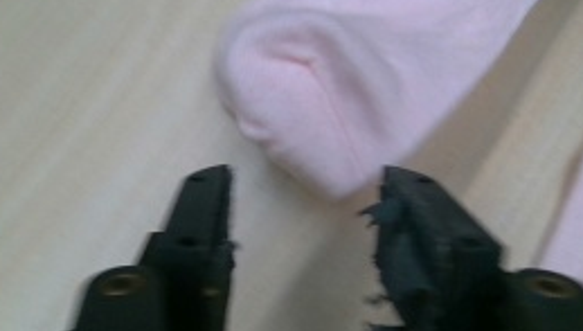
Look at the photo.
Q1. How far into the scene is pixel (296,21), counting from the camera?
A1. about 4.3 inches

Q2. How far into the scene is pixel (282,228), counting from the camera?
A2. about 5.6 inches

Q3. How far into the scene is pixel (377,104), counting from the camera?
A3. about 4.3 inches

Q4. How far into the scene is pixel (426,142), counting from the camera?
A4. about 5.7 inches

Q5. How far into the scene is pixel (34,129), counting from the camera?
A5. about 6.5 inches

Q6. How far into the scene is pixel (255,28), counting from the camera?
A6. about 4.3 inches

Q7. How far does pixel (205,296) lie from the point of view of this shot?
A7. about 2.8 inches

